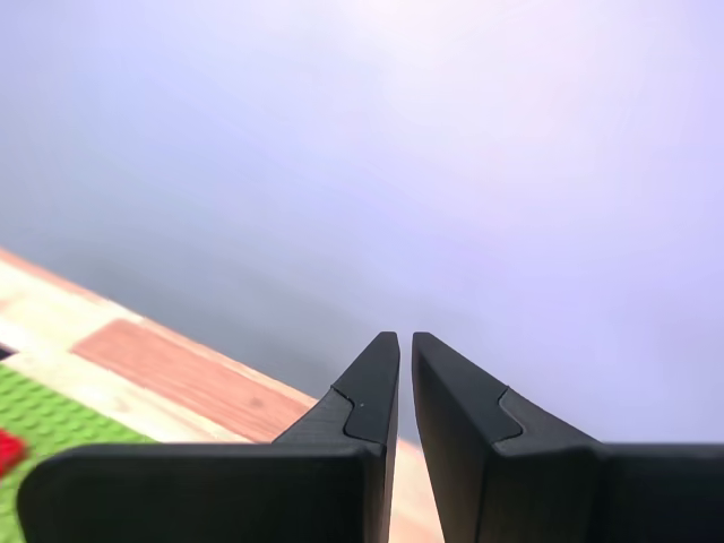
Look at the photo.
Operator: Any baseplate in view? Reply YES or NO.
Robot: YES
Operator: From where this photo was taken, how far away is the spot at (x=337, y=320), in centimetres? No need to be exact.
Robot: 113 cm
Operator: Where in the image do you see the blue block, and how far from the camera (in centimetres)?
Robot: not visible
Operator: Distance of the spot at (x=669, y=123) from the lens, in centimetres? No need to be exact.
Robot: 77 cm
